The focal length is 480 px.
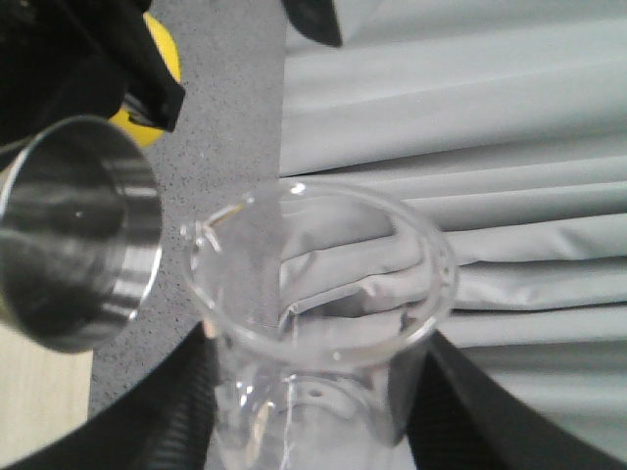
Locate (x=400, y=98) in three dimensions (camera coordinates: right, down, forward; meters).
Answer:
(0.110, -0.167, 0.636)

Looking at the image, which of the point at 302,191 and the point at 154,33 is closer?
the point at 302,191

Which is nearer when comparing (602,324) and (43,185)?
(43,185)

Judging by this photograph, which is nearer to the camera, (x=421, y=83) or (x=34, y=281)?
(x=34, y=281)

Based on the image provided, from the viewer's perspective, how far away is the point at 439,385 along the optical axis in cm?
8.9

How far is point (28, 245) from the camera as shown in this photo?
0.344 ft

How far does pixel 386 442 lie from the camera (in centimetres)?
11.3

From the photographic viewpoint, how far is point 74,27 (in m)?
0.134

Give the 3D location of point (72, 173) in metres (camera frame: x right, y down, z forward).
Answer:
(-0.054, -0.011, 0.107)

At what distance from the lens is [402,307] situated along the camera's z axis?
0.144 meters

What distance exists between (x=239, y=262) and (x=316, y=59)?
640 mm

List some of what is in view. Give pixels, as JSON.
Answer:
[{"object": "clear glass beaker", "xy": [319, 294]}]

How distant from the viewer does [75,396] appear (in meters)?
0.285

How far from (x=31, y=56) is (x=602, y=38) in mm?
668

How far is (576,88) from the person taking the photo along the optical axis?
576 millimetres

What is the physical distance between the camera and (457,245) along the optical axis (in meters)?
0.547

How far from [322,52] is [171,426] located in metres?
0.699

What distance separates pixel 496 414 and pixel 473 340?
47.3cm
